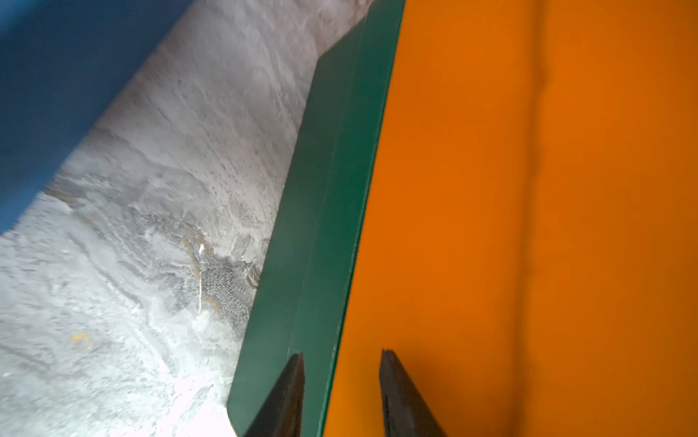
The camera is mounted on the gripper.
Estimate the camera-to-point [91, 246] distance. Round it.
6 inches
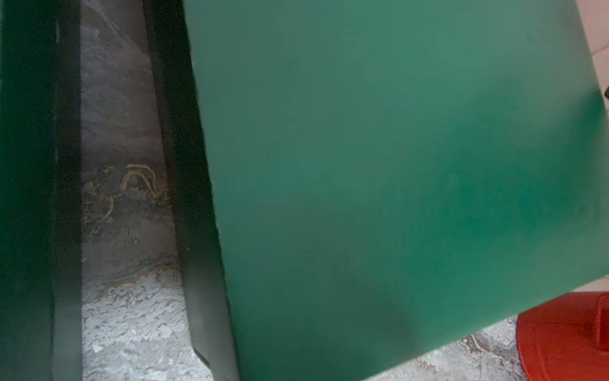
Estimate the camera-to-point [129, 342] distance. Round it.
7 inches
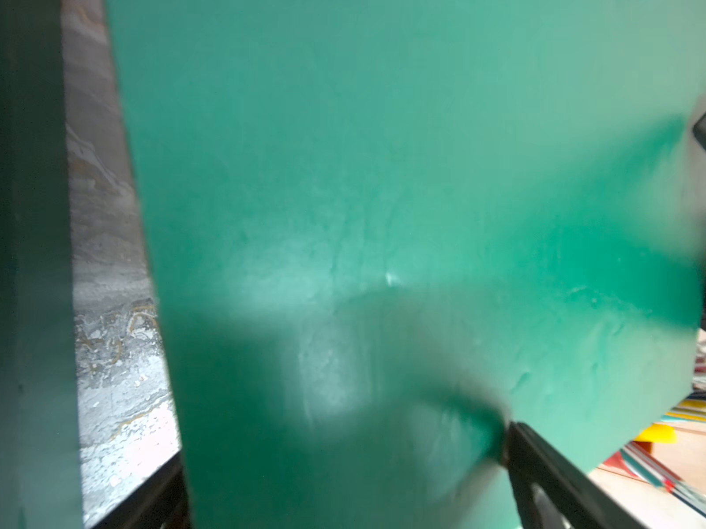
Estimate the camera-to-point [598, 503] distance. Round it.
2 inches
